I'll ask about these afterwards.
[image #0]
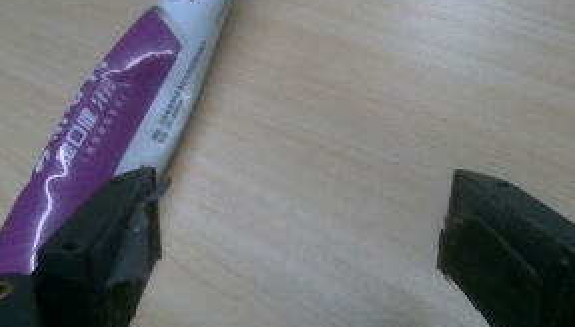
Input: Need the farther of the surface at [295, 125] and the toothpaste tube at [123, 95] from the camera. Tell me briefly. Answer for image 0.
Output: Probably the surface at [295, 125].
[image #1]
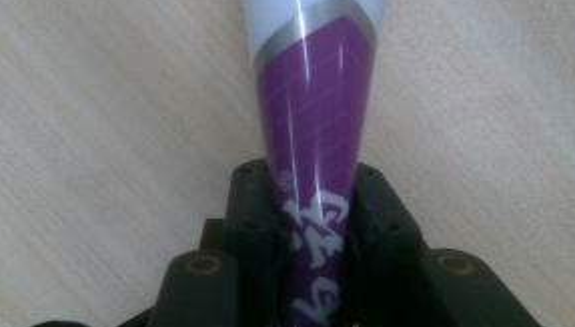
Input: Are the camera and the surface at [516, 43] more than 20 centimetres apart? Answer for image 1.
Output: Nope
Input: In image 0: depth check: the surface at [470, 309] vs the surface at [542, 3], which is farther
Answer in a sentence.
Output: The surface at [542, 3], it's more distant.
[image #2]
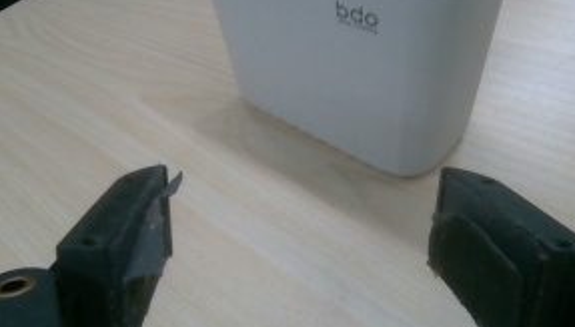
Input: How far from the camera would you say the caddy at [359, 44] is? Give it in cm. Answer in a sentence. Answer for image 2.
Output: It's 18.8 centimetres away.
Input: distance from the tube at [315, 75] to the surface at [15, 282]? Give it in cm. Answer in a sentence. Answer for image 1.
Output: That's roughly 10.7 centimetres.
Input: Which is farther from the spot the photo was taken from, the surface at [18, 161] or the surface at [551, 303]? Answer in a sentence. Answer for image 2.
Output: The surface at [18, 161] is the farther one.
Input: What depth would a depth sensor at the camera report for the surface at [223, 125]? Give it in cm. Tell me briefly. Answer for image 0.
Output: 17.0 centimetres or so.
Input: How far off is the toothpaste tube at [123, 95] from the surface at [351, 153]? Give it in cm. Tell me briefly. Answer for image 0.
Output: Somewhere around 8.3 centimetres.
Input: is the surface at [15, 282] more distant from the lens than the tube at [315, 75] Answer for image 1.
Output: Yep
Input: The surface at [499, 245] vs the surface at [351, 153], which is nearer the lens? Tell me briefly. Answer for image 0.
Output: The surface at [499, 245], by the look of it.
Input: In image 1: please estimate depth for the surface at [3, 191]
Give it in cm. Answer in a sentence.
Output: That's 11.5 centimetres.
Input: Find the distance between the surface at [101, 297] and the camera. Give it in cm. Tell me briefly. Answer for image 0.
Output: 6.4 centimetres or so.
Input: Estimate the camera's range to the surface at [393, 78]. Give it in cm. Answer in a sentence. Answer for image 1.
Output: I'd estimate 11.2 centimetres.
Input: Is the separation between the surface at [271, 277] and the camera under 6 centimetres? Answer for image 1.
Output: Nope
